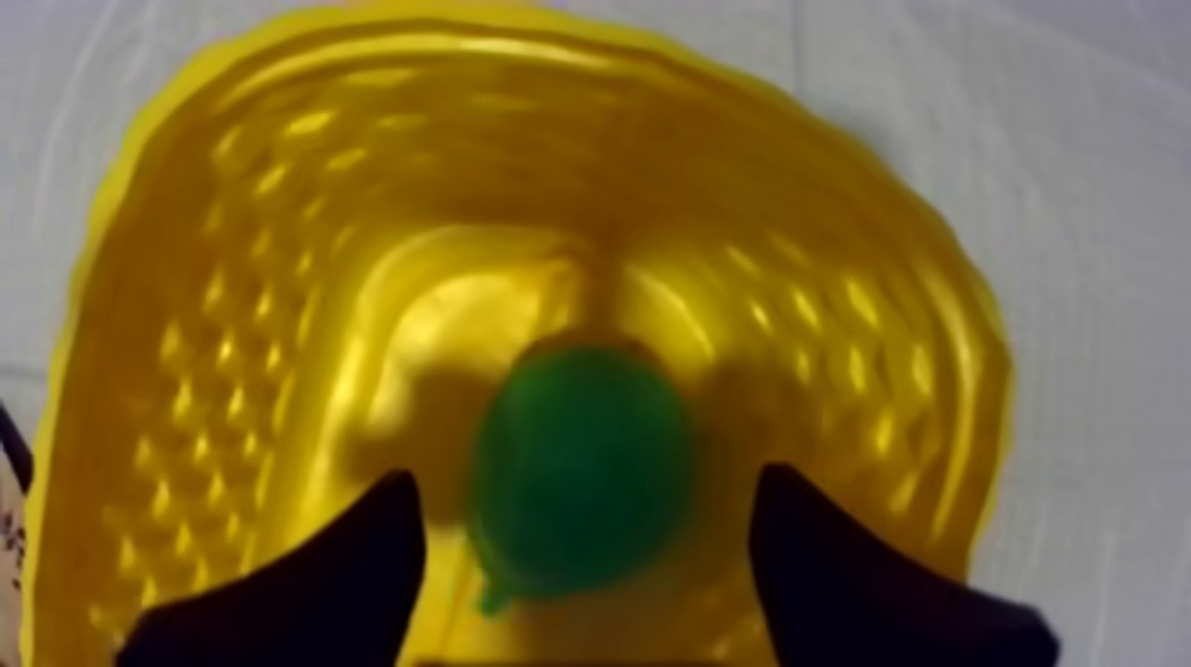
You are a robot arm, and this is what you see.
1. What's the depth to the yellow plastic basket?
~17.5 centimetres
